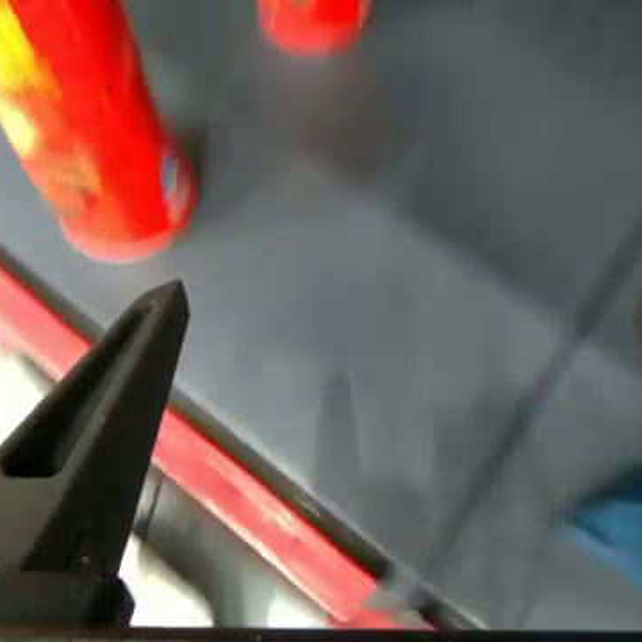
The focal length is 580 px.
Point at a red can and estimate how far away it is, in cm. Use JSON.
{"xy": [49, 52], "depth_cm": 16.9}
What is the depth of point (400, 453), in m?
0.251
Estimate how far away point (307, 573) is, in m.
0.236
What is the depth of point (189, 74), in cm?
32.8
